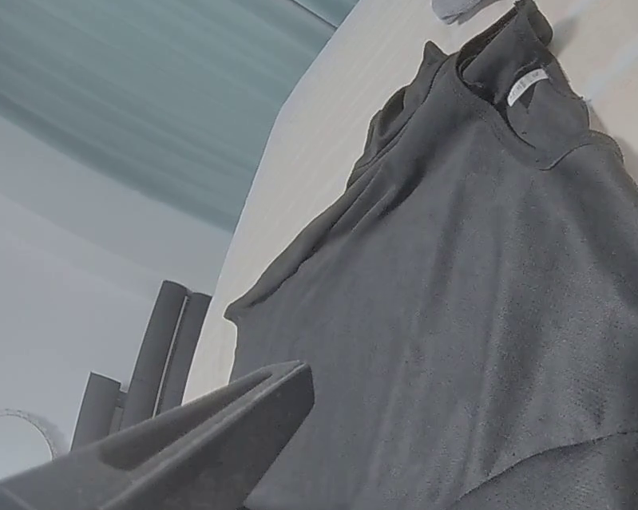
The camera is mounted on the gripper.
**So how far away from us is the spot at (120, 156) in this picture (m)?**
2.494 m

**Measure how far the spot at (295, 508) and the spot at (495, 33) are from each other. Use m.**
0.374 m

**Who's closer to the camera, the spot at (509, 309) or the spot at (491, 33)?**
the spot at (509, 309)

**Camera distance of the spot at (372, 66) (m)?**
0.620 m

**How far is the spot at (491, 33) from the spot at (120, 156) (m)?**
2.644 m

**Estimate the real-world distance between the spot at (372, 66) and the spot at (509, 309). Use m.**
0.546 m

